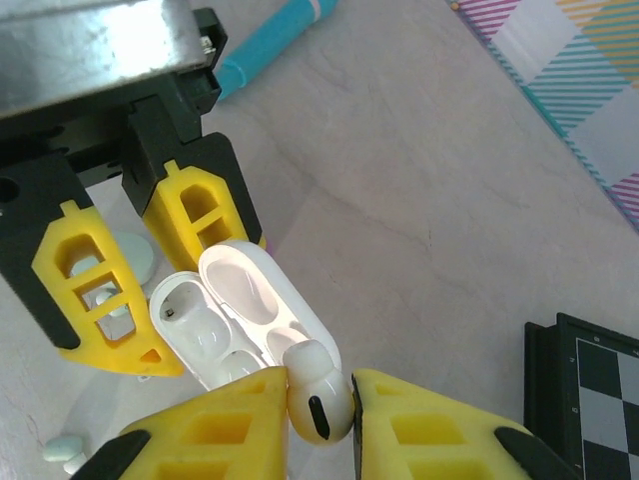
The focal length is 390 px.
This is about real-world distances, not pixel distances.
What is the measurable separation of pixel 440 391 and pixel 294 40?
1.333ft

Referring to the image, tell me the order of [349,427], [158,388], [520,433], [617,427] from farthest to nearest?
1. [617,427]
2. [158,388]
3. [349,427]
4. [520,433]

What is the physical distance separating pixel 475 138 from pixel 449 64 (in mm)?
119

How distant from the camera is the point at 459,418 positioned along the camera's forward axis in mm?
67

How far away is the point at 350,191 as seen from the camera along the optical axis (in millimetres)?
392

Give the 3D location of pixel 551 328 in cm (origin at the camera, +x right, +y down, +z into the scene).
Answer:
(21.1, 7.7, 34.6)

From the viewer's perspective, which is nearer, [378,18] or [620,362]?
[620,362]

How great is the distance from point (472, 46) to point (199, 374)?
580 mm

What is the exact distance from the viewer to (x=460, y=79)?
1.650ft

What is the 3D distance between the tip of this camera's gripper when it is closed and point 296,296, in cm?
3.1

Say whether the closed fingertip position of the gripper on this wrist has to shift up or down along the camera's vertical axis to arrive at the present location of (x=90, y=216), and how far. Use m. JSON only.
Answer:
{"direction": "up", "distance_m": 0.041}

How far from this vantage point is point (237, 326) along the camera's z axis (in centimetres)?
12.6

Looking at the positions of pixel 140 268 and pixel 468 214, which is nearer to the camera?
pixel 140 268

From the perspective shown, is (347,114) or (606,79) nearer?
(347,114)

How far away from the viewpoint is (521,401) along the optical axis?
345 millimetres

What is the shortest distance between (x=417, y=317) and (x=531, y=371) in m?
0.114

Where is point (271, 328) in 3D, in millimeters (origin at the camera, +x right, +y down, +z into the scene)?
(-13, 27, 121)

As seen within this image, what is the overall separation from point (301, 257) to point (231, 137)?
0.139 meters

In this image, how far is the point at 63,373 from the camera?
27.2 cm

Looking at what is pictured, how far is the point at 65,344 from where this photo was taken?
102 millimetres

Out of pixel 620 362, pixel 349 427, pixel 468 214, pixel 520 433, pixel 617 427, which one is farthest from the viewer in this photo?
pixel 468 214

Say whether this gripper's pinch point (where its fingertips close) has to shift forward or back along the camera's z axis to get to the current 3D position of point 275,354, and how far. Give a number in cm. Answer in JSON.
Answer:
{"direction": "forward", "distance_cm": 3.3}

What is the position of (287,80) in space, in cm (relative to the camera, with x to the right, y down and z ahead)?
(-3.1, -17.7, 43.1)

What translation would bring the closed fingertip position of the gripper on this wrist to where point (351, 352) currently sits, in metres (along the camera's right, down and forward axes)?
(0.029, 0.057, 0.234)

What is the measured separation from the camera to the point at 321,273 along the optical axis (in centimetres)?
34.9

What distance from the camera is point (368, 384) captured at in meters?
0.080

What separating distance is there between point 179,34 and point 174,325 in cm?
8.1
